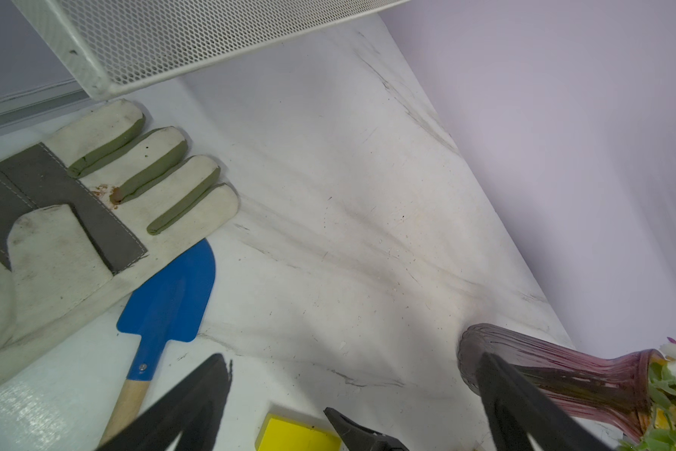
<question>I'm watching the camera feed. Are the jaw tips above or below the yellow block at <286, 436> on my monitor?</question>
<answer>The jaw tips appear above the yellow block at <286, 436> in the camera image.</answer>
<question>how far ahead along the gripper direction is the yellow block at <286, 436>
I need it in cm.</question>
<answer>Approx. 8.4 centimeters.</answer>
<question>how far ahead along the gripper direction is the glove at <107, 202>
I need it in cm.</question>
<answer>Approx. 15.4 centimeters.</answer>
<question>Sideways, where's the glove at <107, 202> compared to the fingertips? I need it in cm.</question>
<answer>22.9 centimeters left, more or less.</answer>
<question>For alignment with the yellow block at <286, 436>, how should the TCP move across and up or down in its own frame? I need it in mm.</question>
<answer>It's 76 millimeters left and 222 millimeters down in the gripper's frame.</answer>
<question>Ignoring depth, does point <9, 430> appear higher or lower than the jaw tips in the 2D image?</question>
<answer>Point <9, 430> is lower in the 2D image.</answer>
